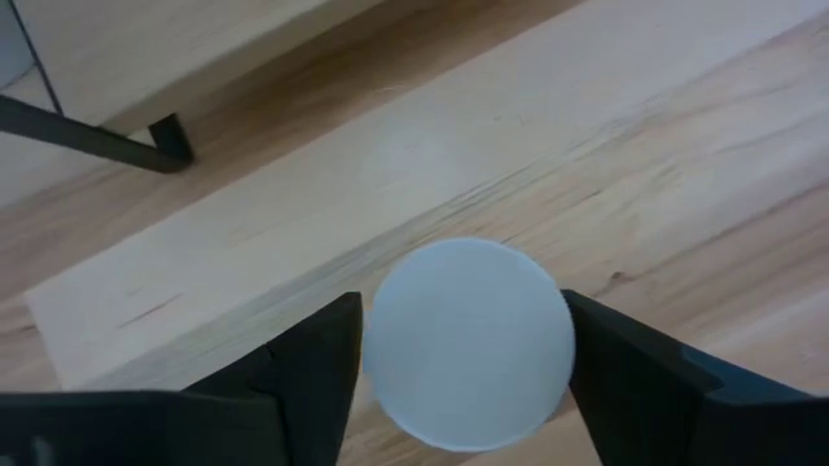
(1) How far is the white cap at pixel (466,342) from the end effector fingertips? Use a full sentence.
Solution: The distance from the fingertips to the white cap at pixel (466,342) is 1.4 centimeters.
